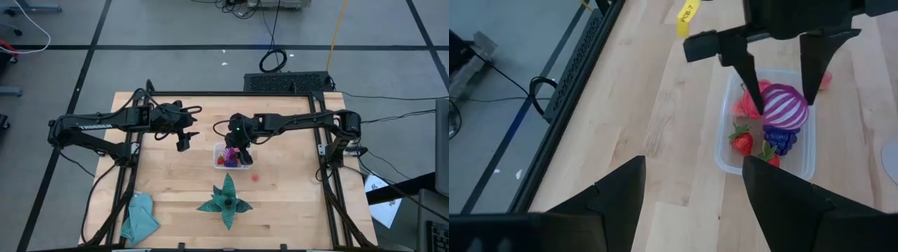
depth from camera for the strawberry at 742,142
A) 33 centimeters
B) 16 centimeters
A) 33 centimeters
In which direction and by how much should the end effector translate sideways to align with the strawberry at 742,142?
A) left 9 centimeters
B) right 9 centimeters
B) right 9 centimeters
